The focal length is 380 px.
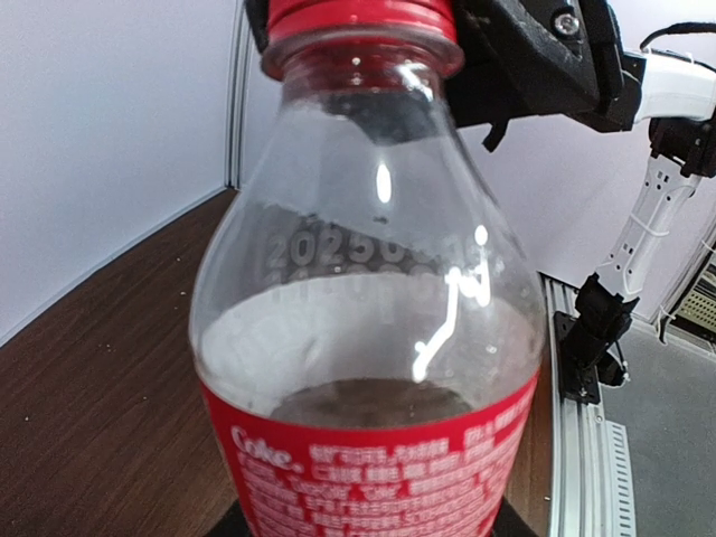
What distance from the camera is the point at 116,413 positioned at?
1.080 feet

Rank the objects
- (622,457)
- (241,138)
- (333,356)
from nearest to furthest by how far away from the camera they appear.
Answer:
(333,356) < (622,457) < (241,138)

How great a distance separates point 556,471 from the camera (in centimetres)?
37.2

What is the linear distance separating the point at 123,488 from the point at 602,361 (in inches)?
26.54

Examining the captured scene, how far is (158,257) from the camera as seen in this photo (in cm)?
55.1

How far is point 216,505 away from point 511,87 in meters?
0.38

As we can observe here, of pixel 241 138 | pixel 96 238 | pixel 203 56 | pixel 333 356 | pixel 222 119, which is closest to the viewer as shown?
pixel 333 356

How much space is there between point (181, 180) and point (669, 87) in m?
0.76

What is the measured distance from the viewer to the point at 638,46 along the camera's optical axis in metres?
0.43

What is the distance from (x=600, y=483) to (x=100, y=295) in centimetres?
72.3

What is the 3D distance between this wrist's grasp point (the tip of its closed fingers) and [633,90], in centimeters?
24.4

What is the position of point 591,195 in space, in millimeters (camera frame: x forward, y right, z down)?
(603, 415, -157)

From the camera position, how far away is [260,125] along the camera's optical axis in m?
0.75

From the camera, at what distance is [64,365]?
351 mm

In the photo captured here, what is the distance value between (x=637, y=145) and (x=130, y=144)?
2.844 feet

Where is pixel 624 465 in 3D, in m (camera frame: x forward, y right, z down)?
(0.379, 0.343, 0.248)

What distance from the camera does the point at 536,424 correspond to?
0.43 metres

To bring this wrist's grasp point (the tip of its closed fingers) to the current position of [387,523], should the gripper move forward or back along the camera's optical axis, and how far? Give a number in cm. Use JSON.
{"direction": "back", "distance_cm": 4.7}

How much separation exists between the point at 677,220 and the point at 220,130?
0.94 m

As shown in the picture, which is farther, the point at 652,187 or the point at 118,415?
the point at 652,187

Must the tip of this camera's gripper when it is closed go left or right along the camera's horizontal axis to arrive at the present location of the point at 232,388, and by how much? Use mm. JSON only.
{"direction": "left", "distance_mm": 20}

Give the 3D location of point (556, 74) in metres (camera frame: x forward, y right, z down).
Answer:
(0.069, 0.043, -0.047)

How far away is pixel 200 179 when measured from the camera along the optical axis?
720mm

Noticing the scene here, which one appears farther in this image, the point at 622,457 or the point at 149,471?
the point at 622,457

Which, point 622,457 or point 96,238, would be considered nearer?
point 622,457

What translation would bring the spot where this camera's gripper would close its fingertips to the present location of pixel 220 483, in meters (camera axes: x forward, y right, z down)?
(0.212, -0.141, 0.141)

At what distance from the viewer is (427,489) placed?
46mm
